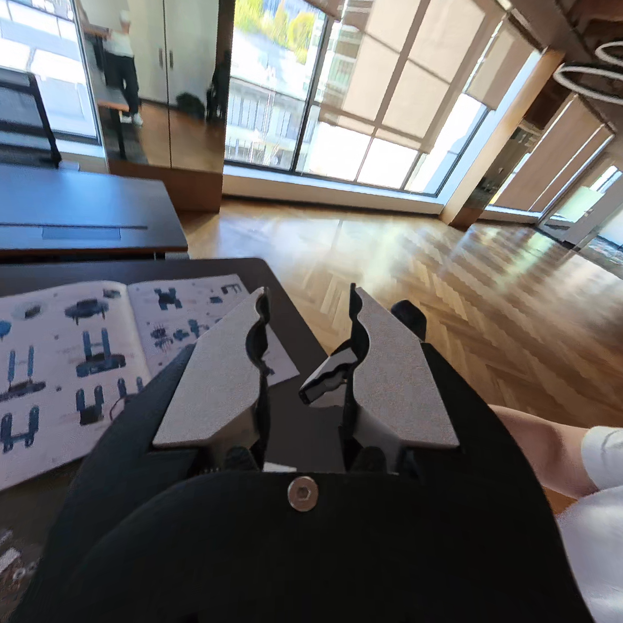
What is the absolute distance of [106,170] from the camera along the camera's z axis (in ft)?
7.94

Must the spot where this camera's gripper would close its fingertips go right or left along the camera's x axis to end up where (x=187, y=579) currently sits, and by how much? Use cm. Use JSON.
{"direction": "left", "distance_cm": 1.9}

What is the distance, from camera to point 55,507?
0.836 feet

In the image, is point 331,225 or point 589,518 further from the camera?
point 331,225

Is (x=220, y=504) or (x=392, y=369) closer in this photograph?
(x=220, y=504)

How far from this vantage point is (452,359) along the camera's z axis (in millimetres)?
2331

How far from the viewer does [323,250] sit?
122.19 inches

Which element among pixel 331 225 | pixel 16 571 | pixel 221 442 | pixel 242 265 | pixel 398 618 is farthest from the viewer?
pixel 331 225

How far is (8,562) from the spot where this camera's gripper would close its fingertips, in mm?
352

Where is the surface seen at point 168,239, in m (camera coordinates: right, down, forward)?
(-0.696, -0.348, 1.273)

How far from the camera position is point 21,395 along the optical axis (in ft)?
1.01

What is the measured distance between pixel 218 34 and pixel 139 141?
3.374 ft

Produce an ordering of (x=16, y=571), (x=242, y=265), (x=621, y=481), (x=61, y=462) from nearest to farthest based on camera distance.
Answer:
(x=16, y=571), (x=61, y=462), (x=621, y=481), (x=242, y=265)

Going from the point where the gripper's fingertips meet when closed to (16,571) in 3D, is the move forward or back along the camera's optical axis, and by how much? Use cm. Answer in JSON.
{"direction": "forward", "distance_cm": 6.8}

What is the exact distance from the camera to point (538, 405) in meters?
2.24

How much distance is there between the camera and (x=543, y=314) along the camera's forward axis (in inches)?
146.27

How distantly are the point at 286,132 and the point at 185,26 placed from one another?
5.299 ft

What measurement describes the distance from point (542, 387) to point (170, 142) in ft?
13.29

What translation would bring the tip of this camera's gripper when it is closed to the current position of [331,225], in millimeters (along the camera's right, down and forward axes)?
(289, -1208, 3568)

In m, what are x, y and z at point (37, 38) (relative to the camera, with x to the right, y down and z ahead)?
(-2.117, -2.109, 2.017)

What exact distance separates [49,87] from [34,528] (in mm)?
3478

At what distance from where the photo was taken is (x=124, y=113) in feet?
6.71

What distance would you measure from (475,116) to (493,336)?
14.178 ft

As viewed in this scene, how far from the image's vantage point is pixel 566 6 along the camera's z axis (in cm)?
364.2

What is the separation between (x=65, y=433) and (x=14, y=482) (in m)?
0.05

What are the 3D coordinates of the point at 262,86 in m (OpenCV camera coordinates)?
(-0.542, -2.497, 2.900)

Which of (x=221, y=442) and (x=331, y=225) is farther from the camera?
(x=331, y=225)
